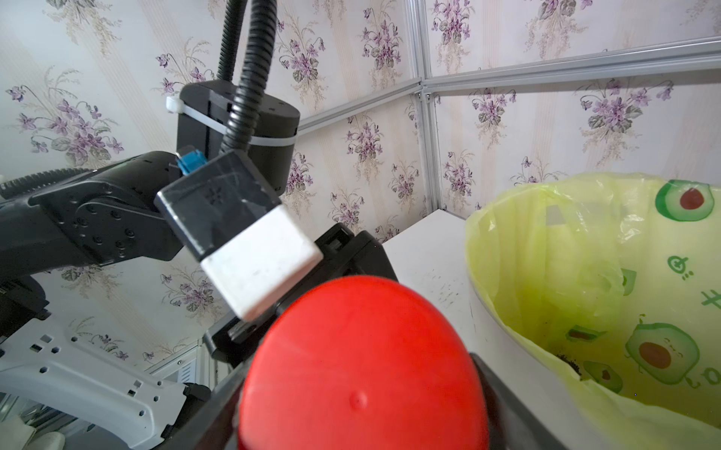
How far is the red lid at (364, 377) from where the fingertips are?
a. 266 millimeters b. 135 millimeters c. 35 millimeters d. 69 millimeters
c.
